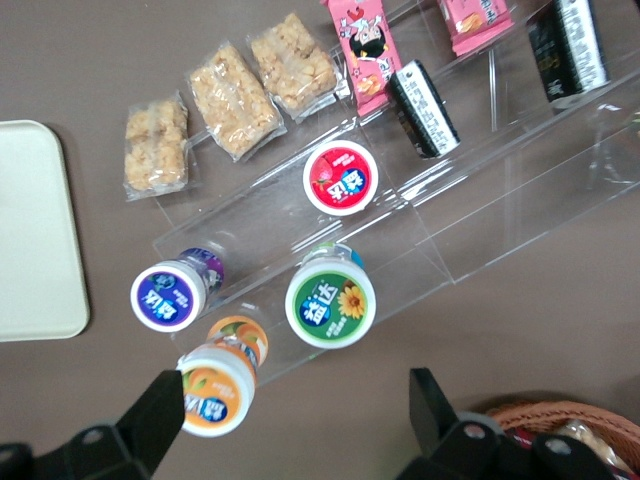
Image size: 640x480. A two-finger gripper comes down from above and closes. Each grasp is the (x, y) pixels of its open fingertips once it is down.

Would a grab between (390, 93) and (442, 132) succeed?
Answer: No

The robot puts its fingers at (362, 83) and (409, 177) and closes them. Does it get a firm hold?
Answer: No

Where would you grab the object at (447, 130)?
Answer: [[391, 132], [445, 99]]

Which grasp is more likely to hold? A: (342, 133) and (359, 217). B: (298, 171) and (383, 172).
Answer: B

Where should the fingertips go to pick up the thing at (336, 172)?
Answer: [[288, 182], [393, 170]]

